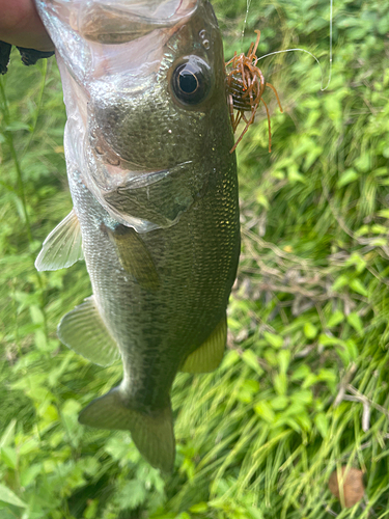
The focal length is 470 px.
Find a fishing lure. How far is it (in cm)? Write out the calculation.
Location: (247, 89)
Edges: (235, 147), (255, 31)
Size in the image = √((255 − 235)² + (147 − 31)²) = 118 px
True size ≈ 4.8 cm
Depth = focal length × true size / size in the image = 470 × 4.8 / 118 = 19.1 cm
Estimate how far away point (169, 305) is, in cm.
21.2
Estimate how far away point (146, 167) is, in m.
0.182
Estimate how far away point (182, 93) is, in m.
0.175
